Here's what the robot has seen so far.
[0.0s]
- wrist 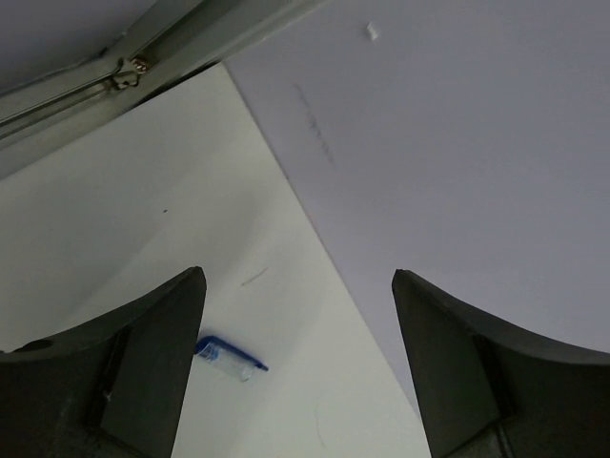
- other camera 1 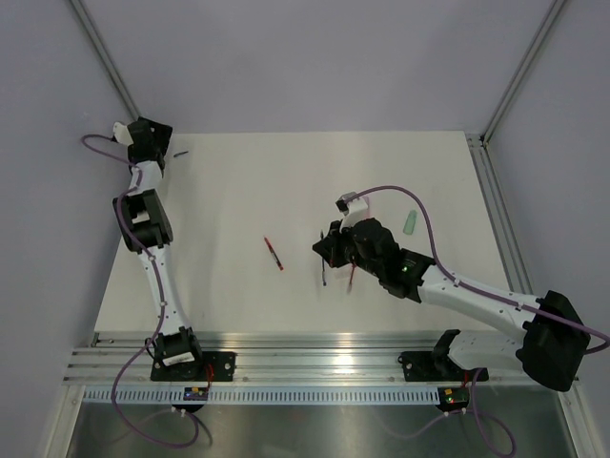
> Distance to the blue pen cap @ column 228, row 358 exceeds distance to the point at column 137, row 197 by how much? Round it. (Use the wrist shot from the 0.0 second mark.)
Approx. 1 inch.
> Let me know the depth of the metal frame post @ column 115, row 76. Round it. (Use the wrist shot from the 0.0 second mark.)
Approx. 7 inches.
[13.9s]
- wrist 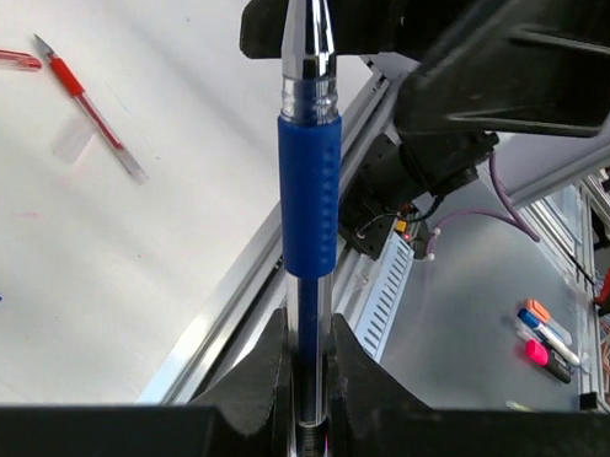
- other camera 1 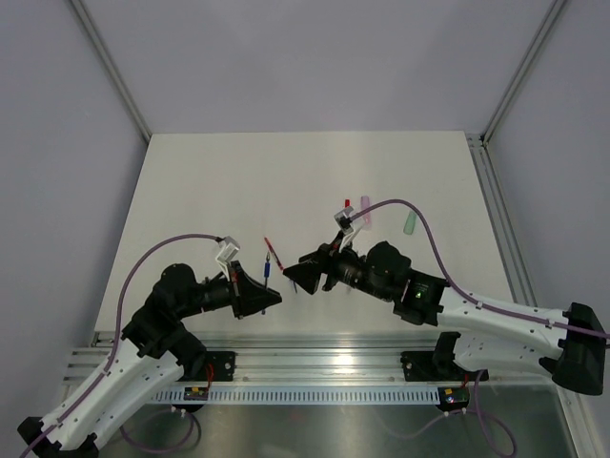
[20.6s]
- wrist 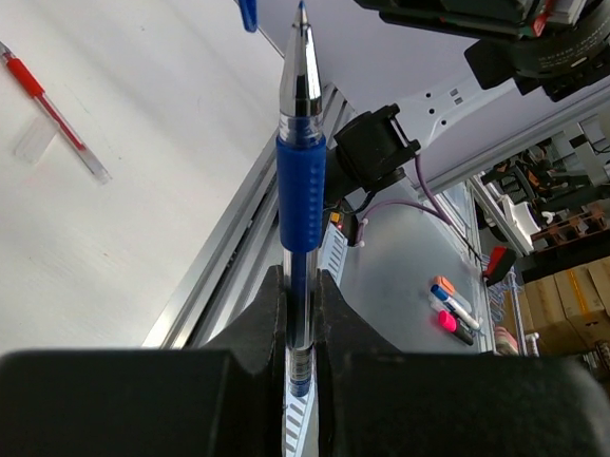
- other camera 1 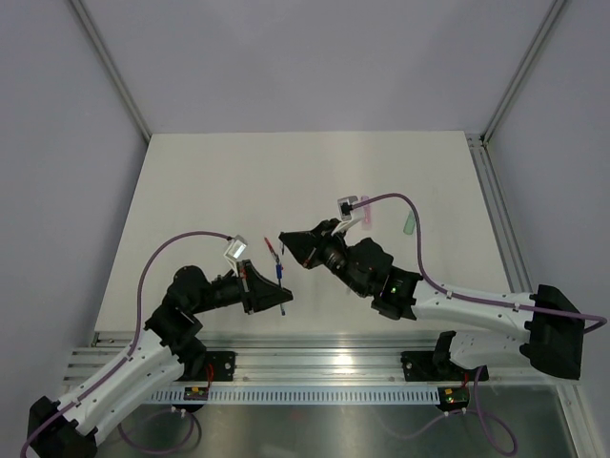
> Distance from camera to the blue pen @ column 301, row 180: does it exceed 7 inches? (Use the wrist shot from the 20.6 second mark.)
No.
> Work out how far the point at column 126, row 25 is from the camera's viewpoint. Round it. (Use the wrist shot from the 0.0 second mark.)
Approx. 6 inches.
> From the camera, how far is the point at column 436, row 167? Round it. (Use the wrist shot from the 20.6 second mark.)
Approx. 33 inches.
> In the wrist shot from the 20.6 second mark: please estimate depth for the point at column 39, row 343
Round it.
Approx. 10 inches.
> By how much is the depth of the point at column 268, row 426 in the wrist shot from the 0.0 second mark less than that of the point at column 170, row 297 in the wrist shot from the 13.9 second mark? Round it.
6 inches.
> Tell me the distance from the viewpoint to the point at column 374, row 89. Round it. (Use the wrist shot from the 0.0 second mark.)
Approx. 7 inches.
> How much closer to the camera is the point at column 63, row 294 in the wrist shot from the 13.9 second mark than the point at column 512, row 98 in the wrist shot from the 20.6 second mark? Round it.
16 inches.
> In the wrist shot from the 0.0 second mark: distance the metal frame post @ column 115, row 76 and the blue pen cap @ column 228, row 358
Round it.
Approx. 6 inches.
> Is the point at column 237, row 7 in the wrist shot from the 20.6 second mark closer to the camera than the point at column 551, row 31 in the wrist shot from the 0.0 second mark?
No.
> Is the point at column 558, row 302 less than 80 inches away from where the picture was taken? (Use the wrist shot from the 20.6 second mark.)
No.
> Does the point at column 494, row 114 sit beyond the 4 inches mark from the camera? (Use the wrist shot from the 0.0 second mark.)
Yes.
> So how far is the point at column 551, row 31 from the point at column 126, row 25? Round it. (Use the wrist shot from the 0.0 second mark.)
Approx. 7 inches.
